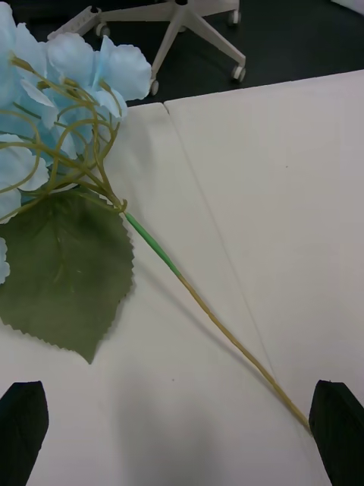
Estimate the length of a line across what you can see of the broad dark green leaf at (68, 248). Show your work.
Actual size ≈ 8.6 cm
Edges: (24, 333), (93, 203)
Size in pixels = √((93 − 24)² + (333 − 203)²) = 147 px
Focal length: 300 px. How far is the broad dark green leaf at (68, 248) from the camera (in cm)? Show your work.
Distance from the camera = focal length × actual size ÷ size in pixels = 300 × 8.6 ÷ 147 = 17.6 cm
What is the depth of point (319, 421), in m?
0.10
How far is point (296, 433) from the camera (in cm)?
15.3
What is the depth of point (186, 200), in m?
0.20
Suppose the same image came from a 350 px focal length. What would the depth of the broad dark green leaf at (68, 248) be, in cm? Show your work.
Distance from the camera = focal length × actual size ÷ size in pixels = 350 × 8.6 ÷ 147 = 20.5 cm
